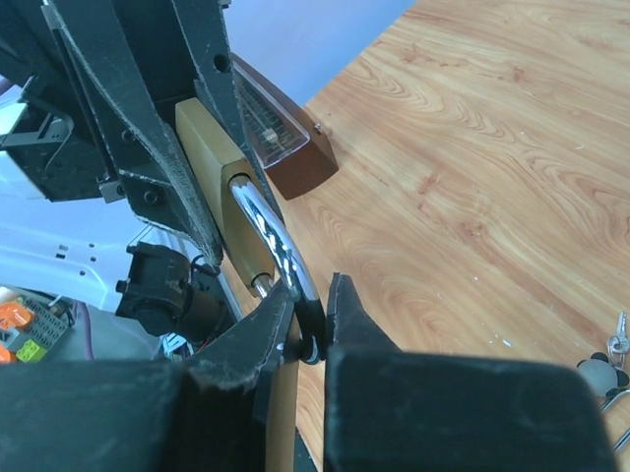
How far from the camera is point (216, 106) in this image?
171mm

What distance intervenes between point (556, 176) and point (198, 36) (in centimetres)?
38.4

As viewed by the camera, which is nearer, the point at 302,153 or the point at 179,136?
the point at 179,136

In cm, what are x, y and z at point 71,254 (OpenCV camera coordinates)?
(-25.1, 1.9, 44.0)

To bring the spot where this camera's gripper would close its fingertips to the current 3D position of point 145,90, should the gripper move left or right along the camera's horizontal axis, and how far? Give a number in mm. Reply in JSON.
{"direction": "left", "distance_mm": 64}

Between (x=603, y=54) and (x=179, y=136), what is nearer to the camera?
(x=179, y=136)

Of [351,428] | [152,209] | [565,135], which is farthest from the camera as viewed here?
[565,135]

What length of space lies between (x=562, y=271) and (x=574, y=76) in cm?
24.8

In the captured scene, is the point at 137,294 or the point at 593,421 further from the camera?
the point at 137,294

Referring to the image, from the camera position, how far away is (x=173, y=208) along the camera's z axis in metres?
0.19

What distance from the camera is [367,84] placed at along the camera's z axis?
669 mm

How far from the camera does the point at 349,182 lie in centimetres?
57.6

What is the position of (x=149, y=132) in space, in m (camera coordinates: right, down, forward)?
(-0.062, -0.039, 0.160)

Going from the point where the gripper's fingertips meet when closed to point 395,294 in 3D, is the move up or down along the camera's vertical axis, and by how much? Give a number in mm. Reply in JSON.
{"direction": "down", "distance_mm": 46}

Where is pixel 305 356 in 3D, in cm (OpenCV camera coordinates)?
(-0.3, 3.5, 12.4)

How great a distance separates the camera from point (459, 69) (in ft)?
1.89

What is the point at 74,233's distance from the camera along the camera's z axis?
738 mm

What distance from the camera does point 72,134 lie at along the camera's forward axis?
10.51 inches

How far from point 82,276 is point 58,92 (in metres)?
0.24

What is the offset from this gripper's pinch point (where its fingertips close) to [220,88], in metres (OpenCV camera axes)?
(-0.037, -0.078, 0.025)

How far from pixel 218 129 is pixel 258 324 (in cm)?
7.9

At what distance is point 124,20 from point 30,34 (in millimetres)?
91

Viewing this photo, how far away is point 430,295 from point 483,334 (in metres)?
0.07

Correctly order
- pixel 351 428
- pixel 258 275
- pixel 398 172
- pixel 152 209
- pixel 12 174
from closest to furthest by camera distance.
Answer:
pixel 351 428, pixel 258 275, pixel 152 209, pixel 12 174, pixel 398 172

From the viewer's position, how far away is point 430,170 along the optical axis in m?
0.51

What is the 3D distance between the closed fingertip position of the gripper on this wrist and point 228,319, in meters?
0.43

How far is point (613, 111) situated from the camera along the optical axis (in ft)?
1.39
